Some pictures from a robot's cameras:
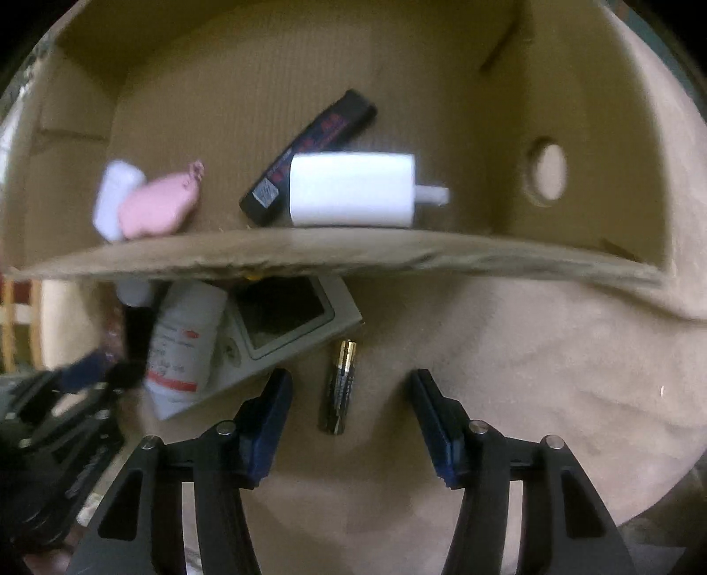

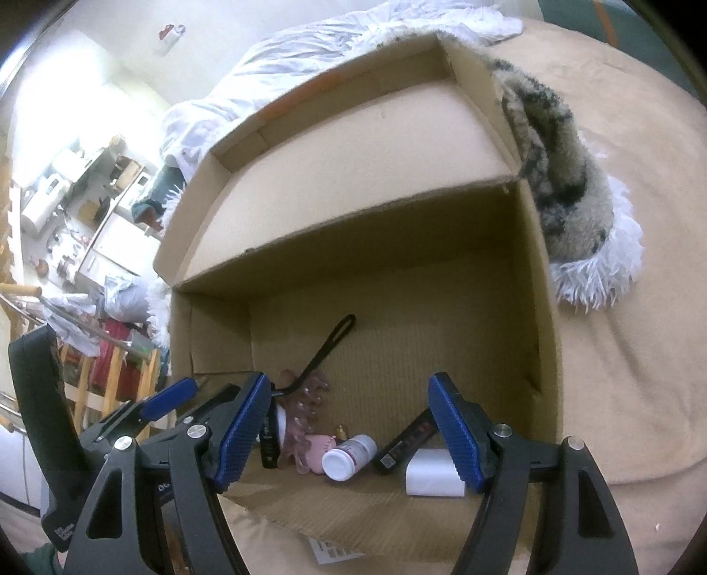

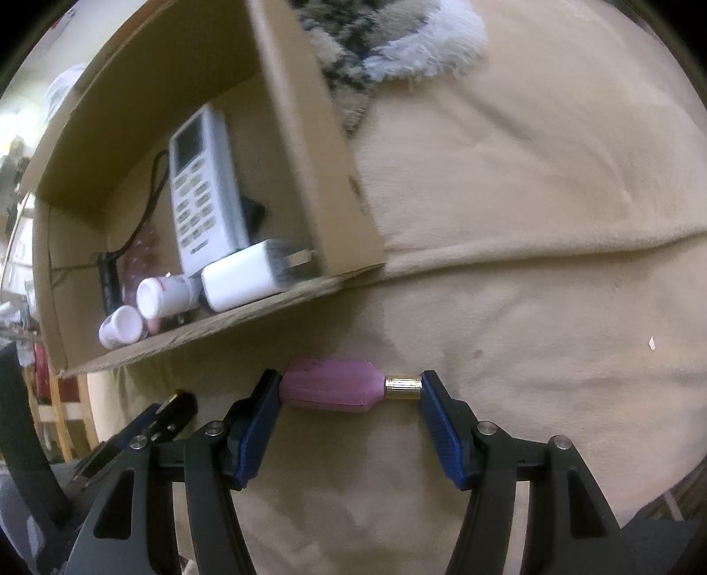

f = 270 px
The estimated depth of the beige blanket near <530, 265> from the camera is 4 inches.
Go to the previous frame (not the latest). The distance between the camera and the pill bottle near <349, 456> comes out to 7 inches.
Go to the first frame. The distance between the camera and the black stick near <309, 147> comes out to 4 inches.
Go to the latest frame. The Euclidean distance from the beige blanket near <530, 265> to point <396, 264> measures 3 inches.
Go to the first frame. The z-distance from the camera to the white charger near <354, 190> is 3 inches.
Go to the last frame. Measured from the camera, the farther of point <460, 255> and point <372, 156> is point <372, 156>.
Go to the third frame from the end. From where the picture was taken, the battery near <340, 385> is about 4 inches away.
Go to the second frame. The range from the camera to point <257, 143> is 10 inches.
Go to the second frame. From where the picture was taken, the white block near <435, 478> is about 6 inches away.
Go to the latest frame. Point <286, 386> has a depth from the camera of 4 inches.
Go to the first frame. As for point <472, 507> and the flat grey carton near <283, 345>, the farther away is the flat grey carton near <283, 345>.
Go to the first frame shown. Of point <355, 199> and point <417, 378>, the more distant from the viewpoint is point <417, 378>.
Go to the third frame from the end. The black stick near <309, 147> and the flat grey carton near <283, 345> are 3 inches apart.
